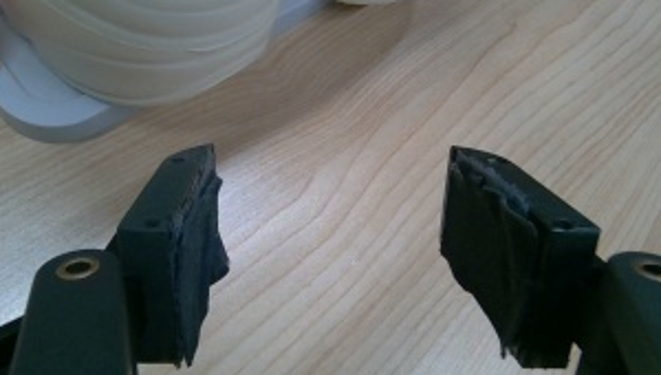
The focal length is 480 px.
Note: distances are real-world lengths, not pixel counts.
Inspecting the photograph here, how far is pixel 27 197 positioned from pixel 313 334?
0.347ft

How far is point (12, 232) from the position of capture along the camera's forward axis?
14.2 centimetres

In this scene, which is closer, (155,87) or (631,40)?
(155,87)

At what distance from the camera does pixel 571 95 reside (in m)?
0.260

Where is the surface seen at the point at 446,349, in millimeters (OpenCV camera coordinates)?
(42, 59, 181)

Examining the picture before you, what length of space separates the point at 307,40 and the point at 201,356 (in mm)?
138

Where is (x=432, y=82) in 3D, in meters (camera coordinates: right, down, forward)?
(0.047, -0.049, 0.229)

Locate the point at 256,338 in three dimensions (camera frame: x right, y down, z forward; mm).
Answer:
(-25, 50, 158)

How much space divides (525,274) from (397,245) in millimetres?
111

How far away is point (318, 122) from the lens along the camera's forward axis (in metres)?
0.198

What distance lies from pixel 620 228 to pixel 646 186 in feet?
0.113

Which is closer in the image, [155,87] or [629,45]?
[155,87]

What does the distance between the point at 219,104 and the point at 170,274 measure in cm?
12.3

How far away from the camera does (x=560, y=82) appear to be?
26.1 centimetres

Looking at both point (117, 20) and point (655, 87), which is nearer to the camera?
point (117, 20)

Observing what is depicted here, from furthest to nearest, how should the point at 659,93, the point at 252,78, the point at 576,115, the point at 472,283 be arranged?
the point at 659,93 > the point at 576,115 > the point at 252,78 > the point at 472,283

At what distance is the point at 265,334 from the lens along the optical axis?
0.160 metres

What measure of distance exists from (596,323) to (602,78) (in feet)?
0.788

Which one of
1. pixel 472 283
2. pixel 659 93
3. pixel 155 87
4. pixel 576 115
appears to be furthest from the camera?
pixel 659 93

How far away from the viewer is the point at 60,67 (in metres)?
0.147

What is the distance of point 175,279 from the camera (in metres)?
0.073

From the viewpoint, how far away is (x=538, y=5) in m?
0.280

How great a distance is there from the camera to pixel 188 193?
83 millimetres
